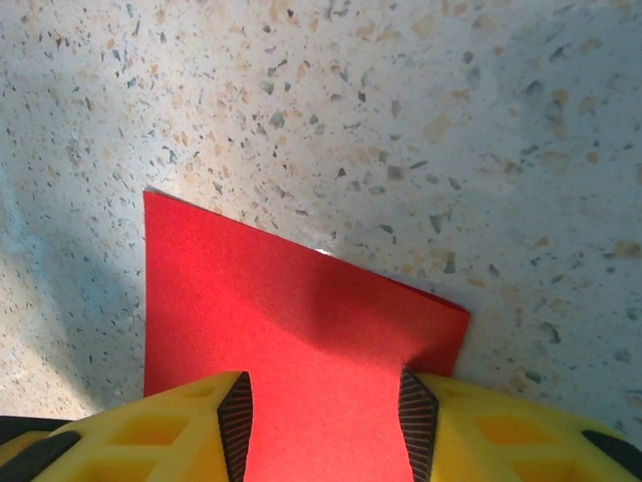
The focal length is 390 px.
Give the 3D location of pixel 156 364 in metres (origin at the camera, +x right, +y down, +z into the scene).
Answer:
(-0.061, 0.044, 0.145)

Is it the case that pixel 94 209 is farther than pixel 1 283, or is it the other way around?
pixel 1 283

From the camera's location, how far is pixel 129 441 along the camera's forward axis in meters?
0.068

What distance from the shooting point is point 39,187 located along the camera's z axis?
0.147 metres

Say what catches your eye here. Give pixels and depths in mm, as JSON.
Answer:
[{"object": "red paper", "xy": [261, 312], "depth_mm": 109}]

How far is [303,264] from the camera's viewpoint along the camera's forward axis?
0.314 feet

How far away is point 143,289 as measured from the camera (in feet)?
0.440

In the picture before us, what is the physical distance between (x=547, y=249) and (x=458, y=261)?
1.5 centimetres

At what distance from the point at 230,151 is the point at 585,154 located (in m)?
0.073

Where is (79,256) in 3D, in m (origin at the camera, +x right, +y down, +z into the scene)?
(-0.092, 0.004, 0.148)

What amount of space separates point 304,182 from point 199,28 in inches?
1.69

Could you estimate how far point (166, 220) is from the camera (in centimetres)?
11.6

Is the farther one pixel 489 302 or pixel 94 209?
pixel 94 209

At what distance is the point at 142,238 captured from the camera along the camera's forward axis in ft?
0.409

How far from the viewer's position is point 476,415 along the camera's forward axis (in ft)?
0.226

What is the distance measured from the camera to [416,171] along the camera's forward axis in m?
0.075

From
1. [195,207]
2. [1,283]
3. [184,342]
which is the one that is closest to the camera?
[195,207]
